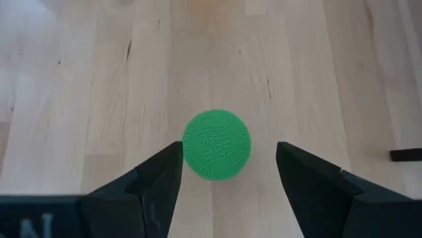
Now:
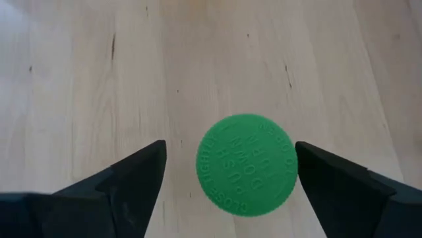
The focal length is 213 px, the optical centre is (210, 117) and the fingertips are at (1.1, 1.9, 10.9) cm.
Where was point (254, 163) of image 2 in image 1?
[220, 144]
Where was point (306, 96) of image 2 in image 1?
[282, 106]
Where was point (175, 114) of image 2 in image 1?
[173, 110]
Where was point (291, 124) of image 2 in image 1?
[267, 127]
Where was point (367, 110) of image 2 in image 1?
[330, 122]
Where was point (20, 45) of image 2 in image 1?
[51, 43]
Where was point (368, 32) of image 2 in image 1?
[338, 59]
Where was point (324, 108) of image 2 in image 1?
[296, 117]
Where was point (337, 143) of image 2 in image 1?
[305, 145]
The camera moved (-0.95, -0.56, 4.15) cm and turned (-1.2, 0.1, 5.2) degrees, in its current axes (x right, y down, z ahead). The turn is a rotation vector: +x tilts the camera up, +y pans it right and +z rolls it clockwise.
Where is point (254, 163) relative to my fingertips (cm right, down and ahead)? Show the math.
Match in image 1: (220, 144)
Lens distortion: small
With the camera's turn undone = (220, 144) rotated by (1.2, -0.1, -5.2) degrees = (222, 138)
Shift in x = 222 - 254 = -32 px
Pixels from centre = 222 - 210 = 12 px
Depth = (focal length · move right - pixels from centre · move ahead) / shift = (213 · (-0.95) - 12 · 4.15) / (-32) = (-202.35 - 49.8) / (-32) = -252.15 / (-32) = 7.9 cm
Right of the camera = (x - centre x) · depth / focal length = (254 - 210) · 7.9 / 213 = 1.6 cm
Down from the camera = (y - centre y) · depth / focal length = (163 - 117) · 7.9 / 213 = 1.7 cm
From the fingertips = (right, down, depth) - fingertips = (1.6, 1.7, 7.9) - (1.1, 1.9, 10.9) = (0.5, -0.2, -3.0) cm
Is that point where the fingertips would close? maybe
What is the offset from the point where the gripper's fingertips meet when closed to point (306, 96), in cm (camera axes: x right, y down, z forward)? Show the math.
Match in image 1: (282, 106)
Lens distortion: small
With the camera's turn undone = (282, 106) rotated by (1.2, -0.1, -5.2) degrees = (280, 95)
Shift in x = 280 - 306 = -26 px
Pixels from centre = 280 - 210 = 70 px
Depth = (focal length · move right - pixels from centre · move ahead) / shift = (213 · (-0.95) - 70 · 4.15) / (-26) = (-202.35 - 290.5) / (-26) = -492.85 / (-26) = 19.0 cm
Right of the camera = (x - centre x) · depth / focal length = (306 - 210) · 19.0 / 213 = 8.6 cm
Down from the camera = (y - centre y) · depth / focal length = (96 - 117) · 19.0 / 213 = -1.9 cm
From the fingertips = (right, down, depth) - fingertips = (8.6, -1.9, 19.0) - (1.1, 1.9, 10.9) = (7.5, -3.8, 8.1) cm
Is that point where the fingertips would close? no
